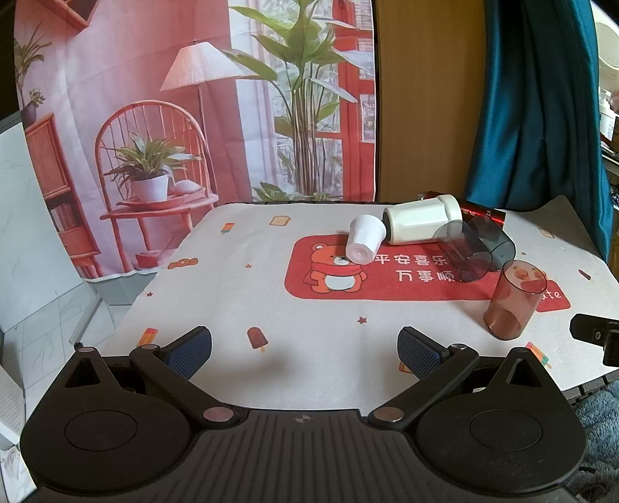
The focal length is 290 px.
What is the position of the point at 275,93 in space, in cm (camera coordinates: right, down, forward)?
(-7.5, -44.2, 66.8)

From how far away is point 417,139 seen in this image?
0.67 metres

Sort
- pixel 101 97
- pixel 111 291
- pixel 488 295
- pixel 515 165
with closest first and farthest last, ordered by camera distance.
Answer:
pixel 488 295 → pixel 515 165 → pixel 101 97 → pixel 111 291

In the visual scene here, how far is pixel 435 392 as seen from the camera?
6.6 cm

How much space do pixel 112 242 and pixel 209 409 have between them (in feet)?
3.46

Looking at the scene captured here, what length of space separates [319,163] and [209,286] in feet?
1.69

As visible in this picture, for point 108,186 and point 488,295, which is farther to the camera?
point 108,186

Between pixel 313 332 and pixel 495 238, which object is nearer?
pixel 313 332

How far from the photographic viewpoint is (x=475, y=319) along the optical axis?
1.131ft

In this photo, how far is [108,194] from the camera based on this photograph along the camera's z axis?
2.530 feet

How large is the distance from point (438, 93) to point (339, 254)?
47.6 cm

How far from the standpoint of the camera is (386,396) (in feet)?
0.90

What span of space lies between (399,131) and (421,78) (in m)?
0.17

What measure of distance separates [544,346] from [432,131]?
56.0 centimetres

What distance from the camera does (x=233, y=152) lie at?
0.76 m

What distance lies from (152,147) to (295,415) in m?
0.87

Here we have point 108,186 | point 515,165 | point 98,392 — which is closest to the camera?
point 98,392

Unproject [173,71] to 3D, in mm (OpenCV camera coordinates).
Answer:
(-346, -505, 589)

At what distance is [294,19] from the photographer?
0.54 m

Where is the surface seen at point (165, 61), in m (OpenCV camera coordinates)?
(-0.370, -0.530, 0.567)

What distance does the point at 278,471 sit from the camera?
43 mm

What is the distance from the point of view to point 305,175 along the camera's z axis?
0.81 meters

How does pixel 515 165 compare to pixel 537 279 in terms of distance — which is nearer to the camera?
pixel 537 279
